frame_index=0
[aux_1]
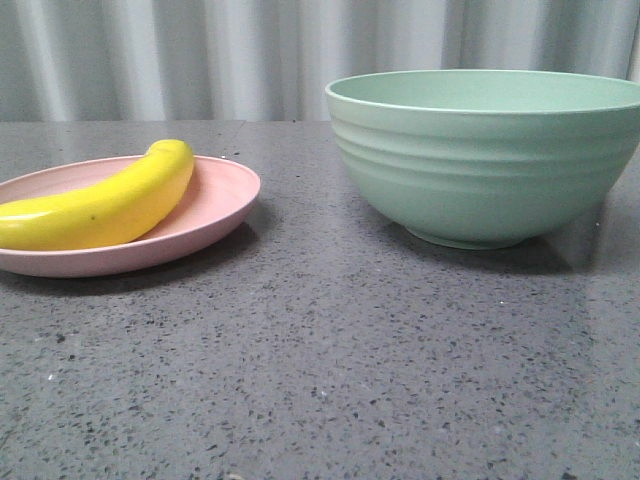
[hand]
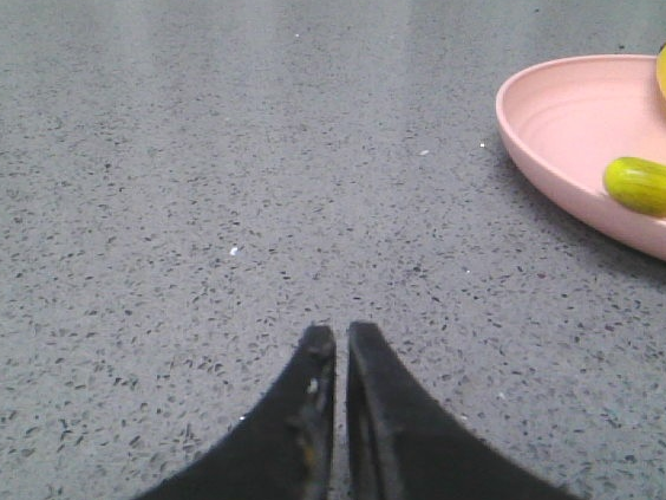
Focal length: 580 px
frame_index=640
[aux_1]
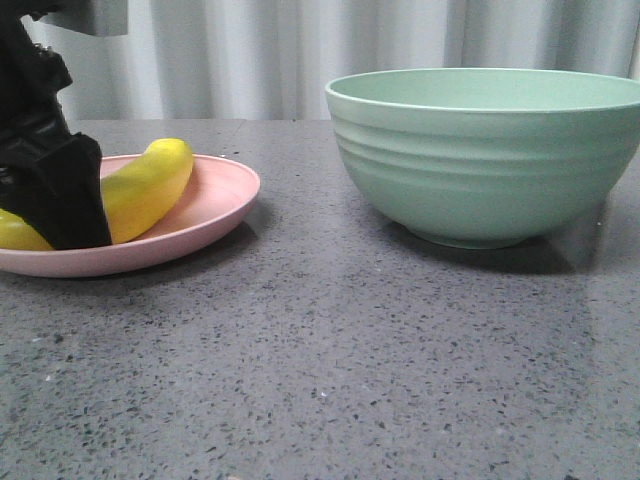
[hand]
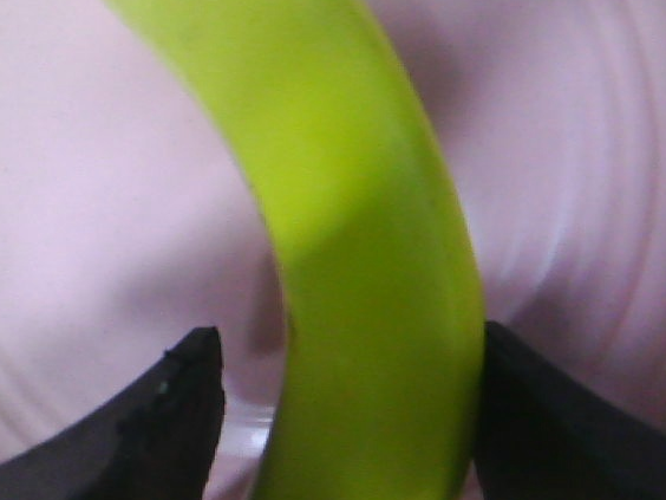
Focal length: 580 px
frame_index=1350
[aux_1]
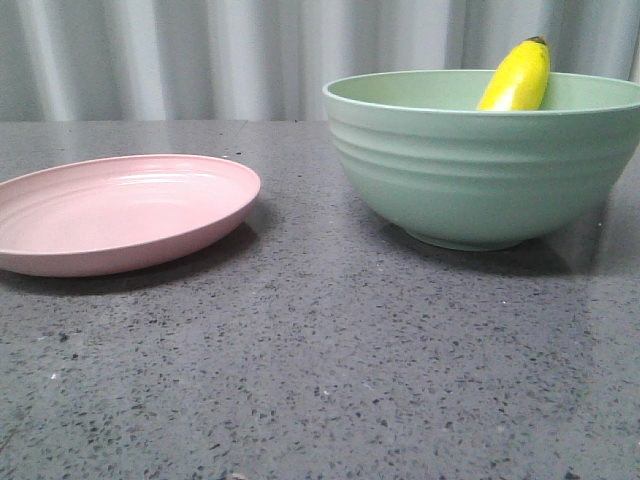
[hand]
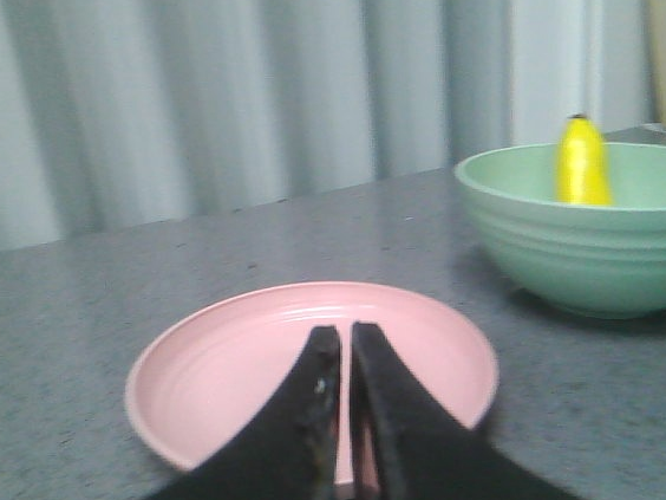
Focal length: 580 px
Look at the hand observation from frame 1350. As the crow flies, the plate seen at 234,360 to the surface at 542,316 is 220 mm.
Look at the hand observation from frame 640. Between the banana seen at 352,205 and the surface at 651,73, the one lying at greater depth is the surface at 651,73.
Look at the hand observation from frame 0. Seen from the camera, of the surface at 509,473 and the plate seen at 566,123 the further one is the plate seen at 566,123.
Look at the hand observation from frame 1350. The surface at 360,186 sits 790 mm from the camera.
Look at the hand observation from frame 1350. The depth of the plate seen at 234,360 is 374 mm.
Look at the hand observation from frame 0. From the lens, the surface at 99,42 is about 411 mm away.
